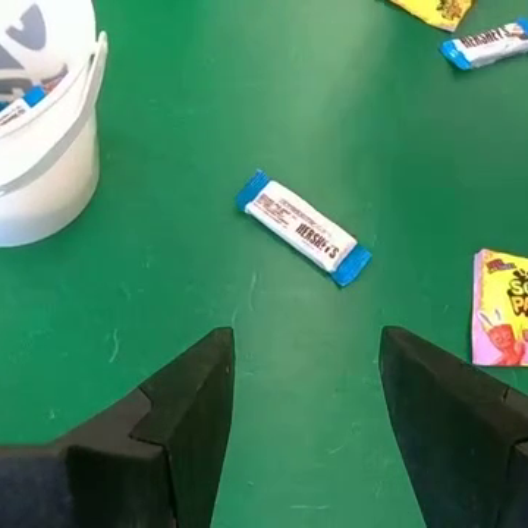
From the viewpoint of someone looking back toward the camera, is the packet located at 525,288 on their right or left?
Left

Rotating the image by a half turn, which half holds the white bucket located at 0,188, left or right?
Right

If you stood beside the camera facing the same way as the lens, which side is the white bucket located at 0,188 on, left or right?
Left

